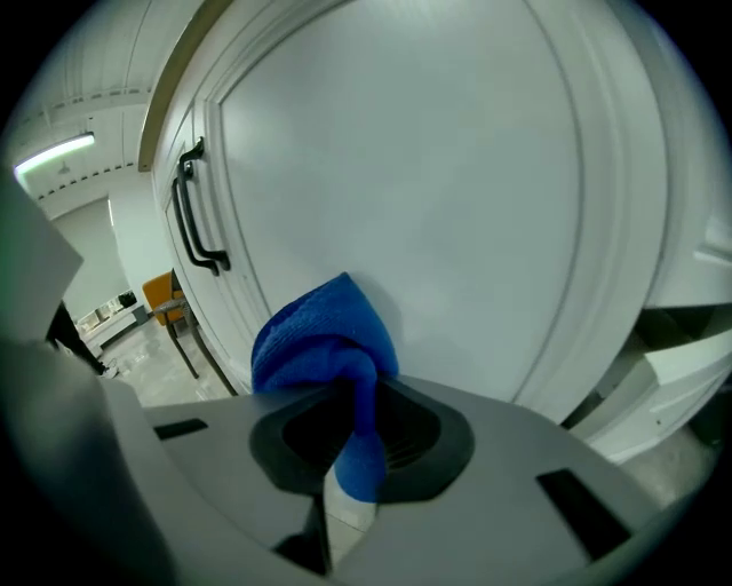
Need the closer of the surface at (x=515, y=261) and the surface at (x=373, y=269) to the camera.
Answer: the surface at (x=515, y=261)
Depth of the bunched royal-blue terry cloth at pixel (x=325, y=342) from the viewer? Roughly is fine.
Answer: 9 cm or so.
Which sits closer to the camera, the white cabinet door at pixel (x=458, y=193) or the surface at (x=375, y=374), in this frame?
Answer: The white cabinet door at pixel (x=458, y=193), it seems.
